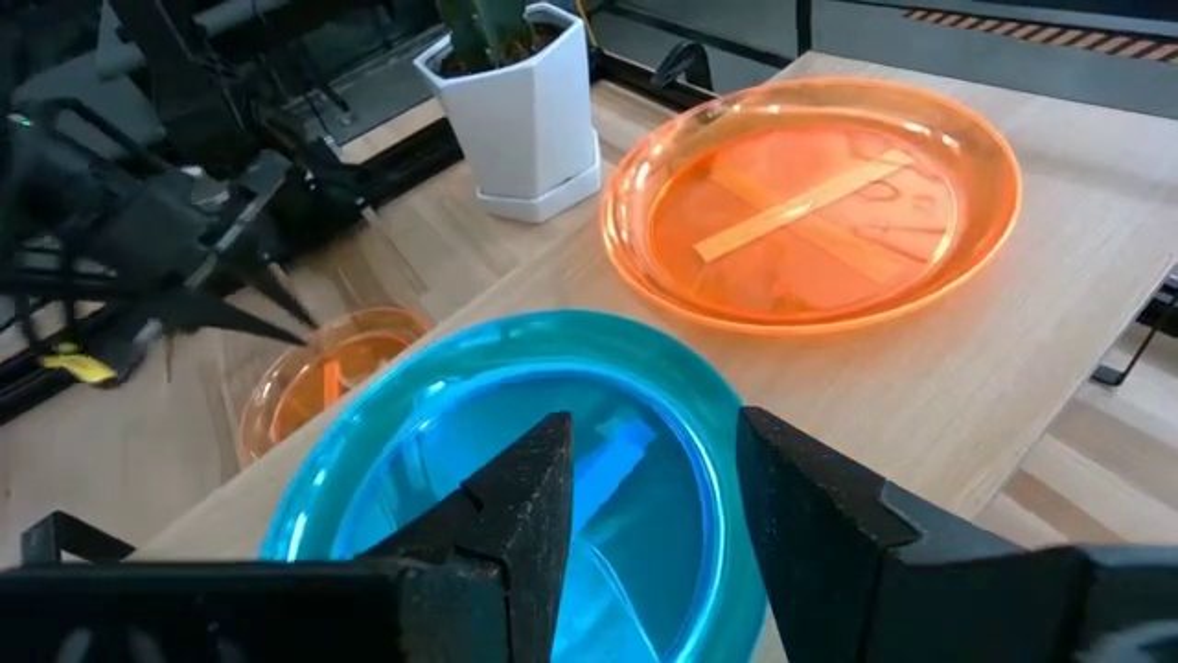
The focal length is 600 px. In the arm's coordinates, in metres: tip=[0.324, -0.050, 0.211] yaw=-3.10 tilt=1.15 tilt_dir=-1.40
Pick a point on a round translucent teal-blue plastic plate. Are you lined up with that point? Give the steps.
Round translucent teal-blue plastic plate: at (665, 595)
Where the gripper would land if it went straight down: (708, 555)
Error right in the picture: about -0.013 m
Error up in the picture: about -0.006 m
Picture right, in the arm's axes = (cos(yaw), sin(yaw)) = (cos(-3.10), sin(-3.10)) = (-0.999, -0.042)
Picture up, in the arm's axes = (-sin(yaw), cos(yaw)) = (0.042, -0.999)
Move = error right * picture right + error up * picture up = -0.013 * (-0.999, -0.042) + (-0.006) * (0.042, -0.999) = (0.013, 0.007) m
Target = tip + move = (0.324, -0.050) + (0.013, 0.007) = (0.337, -0.043) m
Length of the move = sqrt(0.013^2 + 0.007^2) = 0.015 m
Lined up (within 0.02 m)? 0.015 < 0.02, so yes
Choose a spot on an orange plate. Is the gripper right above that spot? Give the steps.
Orange plate: at (812, 203)
Where the gripper would land if it went straight down: (708, 555)
Error right in the picture: about 0.058 m
Error up in the picture: about 0.145 m
Picture right, in the arm's axes = (cos(yaw), sin(yaw)) = (cos(-3.10), sin(-3.10)) = (-0.999, -0.042)
Picture up, in the arm's axes = (-sin(yaw), cos(yaw)) = (0.042, -0.999)
Move = error right * picture right + error up * picture up = 0.058 * (-0.999, -0.042) + 0.145 * (0.042, -0.999) = (-0.052, -0.147) m
Target = tip + move = (0.324, -0.050) + (-0.052, -0.147) = (0.272, -0.197) m
Length of the move = sqrt((-0.052)^2 + (-0.147)^2) = 0.156 m
Lined up (within 0.02 m)? 0.156 >= 0.02, so no
